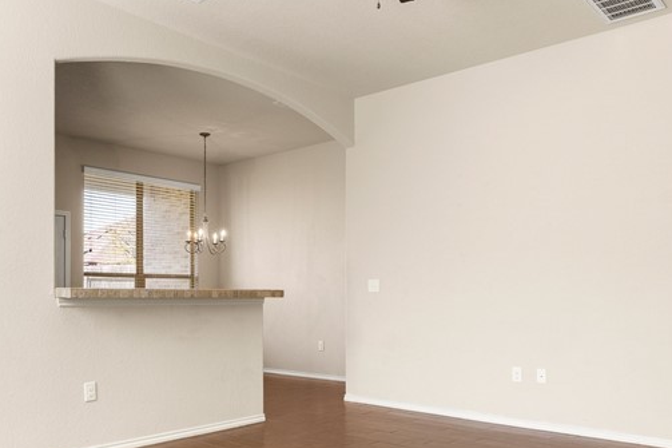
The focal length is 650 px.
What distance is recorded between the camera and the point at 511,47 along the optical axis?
5.28 meters

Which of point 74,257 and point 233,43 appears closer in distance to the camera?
point 233,43

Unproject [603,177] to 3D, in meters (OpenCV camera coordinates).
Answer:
(1.94, -0.31, 4.94)

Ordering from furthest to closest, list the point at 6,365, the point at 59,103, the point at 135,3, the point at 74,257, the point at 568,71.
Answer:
the point at 74,257 > the point at 59,103 > the point at 568,71 > the point at 135,3 > the point at 6,365

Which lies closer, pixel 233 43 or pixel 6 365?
pixel 6 365

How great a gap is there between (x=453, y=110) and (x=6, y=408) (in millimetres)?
4199

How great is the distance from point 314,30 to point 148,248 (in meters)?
4.69

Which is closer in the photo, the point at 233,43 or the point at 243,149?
the point at 233,43

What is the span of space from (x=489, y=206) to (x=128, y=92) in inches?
139

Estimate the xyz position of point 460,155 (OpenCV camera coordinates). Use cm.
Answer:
(105, -55, 572)

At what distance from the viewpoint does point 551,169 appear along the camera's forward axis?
205 inches

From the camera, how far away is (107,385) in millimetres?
4105

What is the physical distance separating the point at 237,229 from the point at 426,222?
14.1 ft

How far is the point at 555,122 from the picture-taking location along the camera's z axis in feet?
17.1

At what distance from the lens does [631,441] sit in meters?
4.57

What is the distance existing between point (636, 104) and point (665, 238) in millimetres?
974

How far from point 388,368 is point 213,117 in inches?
132

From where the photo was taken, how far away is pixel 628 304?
4.72 m

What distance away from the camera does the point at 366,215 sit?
6.35 m

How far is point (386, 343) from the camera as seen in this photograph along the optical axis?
6034 millimetres

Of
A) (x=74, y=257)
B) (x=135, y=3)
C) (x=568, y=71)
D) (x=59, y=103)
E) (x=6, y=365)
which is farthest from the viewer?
(x=74, y=257)

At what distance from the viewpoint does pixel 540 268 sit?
5162 mm

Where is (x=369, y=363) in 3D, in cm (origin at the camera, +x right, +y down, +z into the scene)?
(31, 136, 616)
